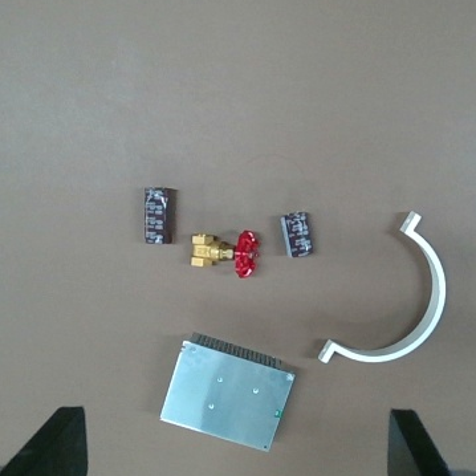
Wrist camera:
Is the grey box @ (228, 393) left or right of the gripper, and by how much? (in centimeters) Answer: Estimate: 3.6 cm to the left.
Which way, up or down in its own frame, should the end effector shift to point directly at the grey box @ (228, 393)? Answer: Move down.
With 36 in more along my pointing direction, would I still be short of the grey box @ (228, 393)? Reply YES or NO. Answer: NO
